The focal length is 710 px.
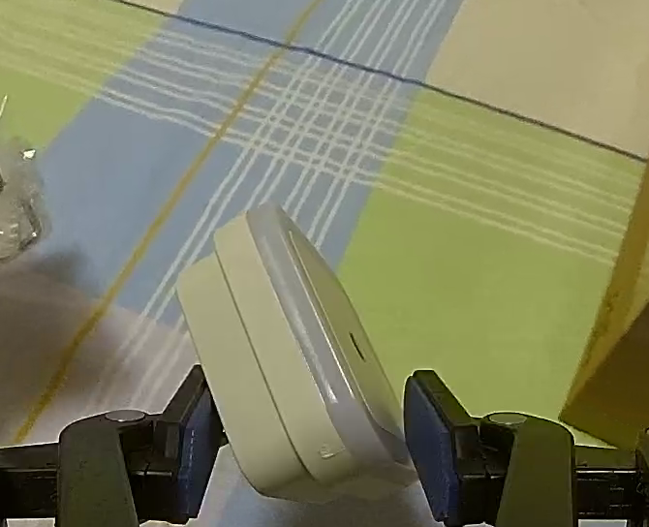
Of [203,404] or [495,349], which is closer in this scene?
[203,404]

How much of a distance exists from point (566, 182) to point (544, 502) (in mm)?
272

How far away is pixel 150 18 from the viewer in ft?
1.22

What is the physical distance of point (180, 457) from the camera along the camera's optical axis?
0.10 m

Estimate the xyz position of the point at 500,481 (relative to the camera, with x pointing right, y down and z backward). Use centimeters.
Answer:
(2.4, 3.1, -9.6)

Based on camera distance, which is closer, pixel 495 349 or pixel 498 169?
pixel 495 349

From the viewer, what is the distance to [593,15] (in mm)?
406

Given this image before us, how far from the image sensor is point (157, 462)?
0.10 m

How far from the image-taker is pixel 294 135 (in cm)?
32.9

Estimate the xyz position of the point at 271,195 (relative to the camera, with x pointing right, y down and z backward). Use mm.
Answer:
(-22, -29, -308)

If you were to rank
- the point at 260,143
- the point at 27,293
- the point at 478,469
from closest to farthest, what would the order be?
the point at 478,469 → the point at 27,293 → the point at 260,143

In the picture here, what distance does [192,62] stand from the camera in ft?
1.16

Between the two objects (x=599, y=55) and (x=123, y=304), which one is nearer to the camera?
(x=123, y=304)

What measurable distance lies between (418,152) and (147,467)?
255 mm

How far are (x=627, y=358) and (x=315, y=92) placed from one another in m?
0.20

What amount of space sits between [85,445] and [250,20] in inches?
12.86

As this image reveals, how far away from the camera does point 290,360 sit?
12.3 centimetres

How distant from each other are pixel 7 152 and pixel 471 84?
0.24 meters

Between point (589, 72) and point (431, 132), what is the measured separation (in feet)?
0.37

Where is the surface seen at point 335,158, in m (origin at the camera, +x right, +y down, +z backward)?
(0.005, -0.047, -0.322)

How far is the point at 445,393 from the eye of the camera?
0.392 feet

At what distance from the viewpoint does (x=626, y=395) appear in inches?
8.85

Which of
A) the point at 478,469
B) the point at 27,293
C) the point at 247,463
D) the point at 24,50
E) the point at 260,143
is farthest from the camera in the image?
the point at 24,50
